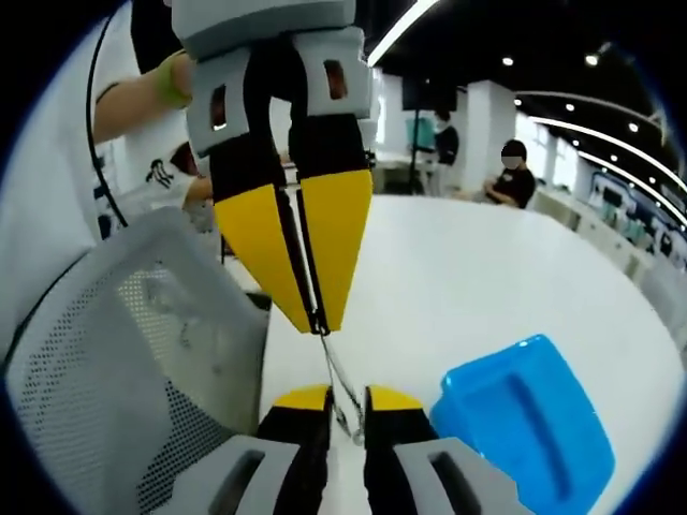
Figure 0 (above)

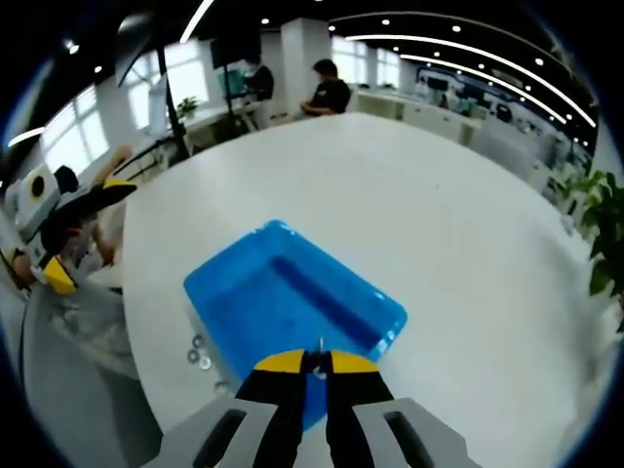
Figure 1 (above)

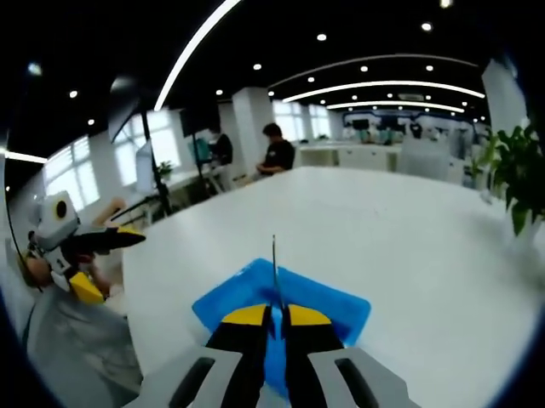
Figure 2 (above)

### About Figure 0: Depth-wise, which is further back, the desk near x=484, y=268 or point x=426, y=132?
point x=426, y=132

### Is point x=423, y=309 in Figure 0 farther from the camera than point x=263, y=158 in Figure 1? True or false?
false

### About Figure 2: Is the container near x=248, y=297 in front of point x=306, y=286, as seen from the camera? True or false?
false

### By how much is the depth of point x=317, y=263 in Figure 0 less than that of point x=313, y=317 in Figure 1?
13.3 cm

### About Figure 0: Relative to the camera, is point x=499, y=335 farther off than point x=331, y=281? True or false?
true

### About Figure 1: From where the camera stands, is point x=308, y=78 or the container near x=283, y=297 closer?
the container near x=283, y=297

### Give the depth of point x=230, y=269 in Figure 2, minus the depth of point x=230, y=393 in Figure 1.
17.8 cm

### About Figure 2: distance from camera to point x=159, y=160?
313.6 cm

